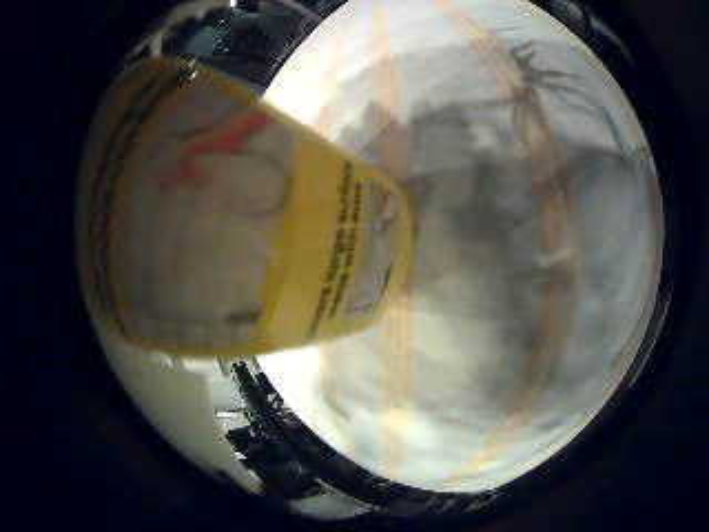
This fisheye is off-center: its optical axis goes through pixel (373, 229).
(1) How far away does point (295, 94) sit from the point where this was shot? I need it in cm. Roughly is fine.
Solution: Approximately 22 centimetres
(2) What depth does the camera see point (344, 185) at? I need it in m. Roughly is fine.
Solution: Approximately 0.04 metres
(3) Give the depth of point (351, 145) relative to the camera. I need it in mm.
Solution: Approximately 106 millimetres
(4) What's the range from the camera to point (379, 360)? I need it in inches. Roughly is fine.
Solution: Approximately 3 inches
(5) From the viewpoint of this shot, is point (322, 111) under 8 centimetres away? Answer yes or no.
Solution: No
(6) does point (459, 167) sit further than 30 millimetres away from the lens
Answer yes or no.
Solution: Yes
